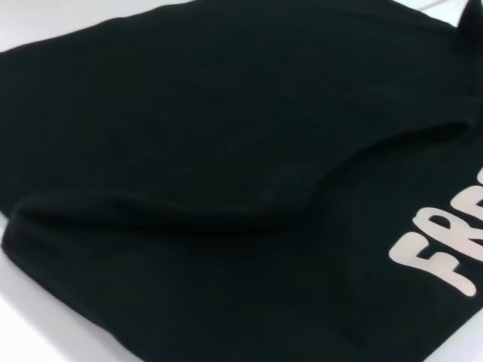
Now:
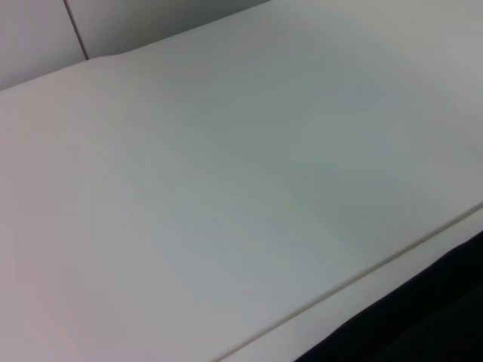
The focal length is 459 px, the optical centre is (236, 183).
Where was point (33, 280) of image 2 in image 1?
out of view
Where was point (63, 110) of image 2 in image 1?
out of view
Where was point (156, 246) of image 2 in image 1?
out of view
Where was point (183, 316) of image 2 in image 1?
out of view
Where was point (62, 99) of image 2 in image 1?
out of view
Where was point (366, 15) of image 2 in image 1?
out of view
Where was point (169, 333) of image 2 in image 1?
out of view
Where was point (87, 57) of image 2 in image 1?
out of view
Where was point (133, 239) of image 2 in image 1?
out of view
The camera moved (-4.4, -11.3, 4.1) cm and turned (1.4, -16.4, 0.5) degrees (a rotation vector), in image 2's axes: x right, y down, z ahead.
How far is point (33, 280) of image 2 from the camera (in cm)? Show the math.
Same point in image 1: out of view, so can't triangulate
Depth ≈ 38.9 cm
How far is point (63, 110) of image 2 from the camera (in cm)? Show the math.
Same point in image 1: out of view, so can't triangulate
Depth ≈ 62.3 cm
